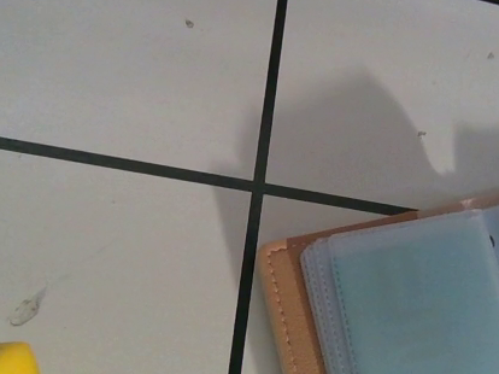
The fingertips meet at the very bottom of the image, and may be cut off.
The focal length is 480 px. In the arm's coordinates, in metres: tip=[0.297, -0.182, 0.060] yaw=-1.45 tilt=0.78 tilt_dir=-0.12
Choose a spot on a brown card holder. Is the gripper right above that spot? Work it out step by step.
Brown card holder: at (289, 313)
Going straight down, the gripper lands at: (230, 356)
Gap right in the picture ≈ 0.018 m
Gap up in the picture ≈ 0.013 m
Picture right, in the arm's axes = (cos(yaw), sin(yaw)) = (cos(-1.45), sin(-1.45)) = (0.121, -0.993)
Picture up, in the arm's axes = (-sin(yaw), cos(yaw)) = (0.993, 0.121)
Move = gap right * picture right + gap up * picture up = 0.018 * (0.121, -0.993) + 0.013 * (0.993, 0.121) = (0.015, -0.016) m
Goal = tip + move = (0.297, -0.182) + (0.015, -0.016) = (0.312, -0.198) m
Distance to move = sqrt(0.015^2 + (-0.016)^2) = 0.022 m
Lined up (within 0.02 m)? 0.022 >= 0.02, so no
